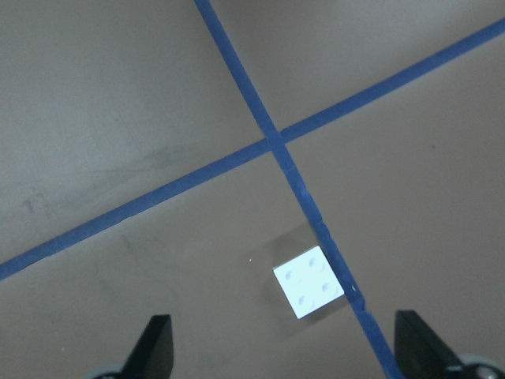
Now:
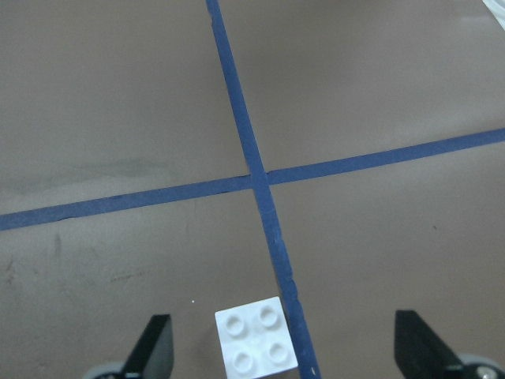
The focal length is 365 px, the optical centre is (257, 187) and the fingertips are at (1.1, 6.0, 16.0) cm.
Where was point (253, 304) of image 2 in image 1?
[301, 257]
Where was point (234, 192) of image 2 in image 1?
[256, 158]
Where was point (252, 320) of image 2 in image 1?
[303, 271]
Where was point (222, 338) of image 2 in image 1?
[285, 288]
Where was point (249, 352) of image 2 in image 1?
[307, 294]
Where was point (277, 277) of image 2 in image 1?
[311, 225]
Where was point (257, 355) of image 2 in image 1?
[314, 295]
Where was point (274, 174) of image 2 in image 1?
[287, 131]
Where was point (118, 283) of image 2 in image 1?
[189, 261]
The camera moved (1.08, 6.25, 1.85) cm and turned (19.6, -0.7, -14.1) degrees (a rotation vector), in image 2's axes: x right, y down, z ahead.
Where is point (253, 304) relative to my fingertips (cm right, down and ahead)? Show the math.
Match in image 1: (301, 257)
Lens distortion: small
Without the rotation = (301, 257) rotated by (-19.6, 0.7, 14.1) degrees = (274, 412)
Parallax in y = 412 − 304 = 108 px
Pixels from centre = 412 − 187 = 225 px
Depth = (focal length × move down − pixels from centre × move ahead) ÷ parallax = (365 × 6.25 − 225 × 1.85) ÷ 108 = (2281.25 − 416.25) ÷ 108 = 1865 ÷ 108 = 17.3 cm
Right of the camera = (x − centre x) × depth ÷ focal length = (253 − 257) × 17.3 ÷ 365 = -0.2 cm
Down from the camera = (y − centre y) × depth ÷ focal length = (304 − 187) × 17.3 ÷ 365 = 5.5 cm
Offset = (right, down, depth) − fingertips = (-0.2, 5.5, 17.3) − (1.1, 6.0, 16.0) = (-1.3, -0.5, 1.3) cm
Would the fingertips close on that exact spot? maybe
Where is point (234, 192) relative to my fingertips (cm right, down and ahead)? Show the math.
Match in image 1: (256, 158)
Lens distortion: small
Without the rotation = (256, 158) rotated by (-19.6, 0.7, 14.1) degrees = (252, 285)
Parallax in y = 285 − 192 = 93 px
Pixels from centre = 285 − 187 = 98 px
Depth = (focal length × move down − pixels from centre × move ahead) ÷ parallax = (365 × 6.25 − 98 × 1.85) ÷ 93 = (2281.25 − 181.3) ÷ 93 = 2099.95 ÷ 93 = 22.6 cm
Right of the camera = (x − centre x) × depth ÷ focal length = (234 − 257) × 22.6 ÷ 365 = -1.4 cm
Down from the camera = (y − centre y) × depth ÷ focal length = (192 − 187) × 22.6 ÷ 365 = 0.3 cm
Offset = (right, down, depth) − fingertips = (-1.4, 0.3, 22.6) − (1.1, 6.0, 16.0) = (-2.5, -5.7, 6.6) cm
Would the fingertips close on that exact spot? no
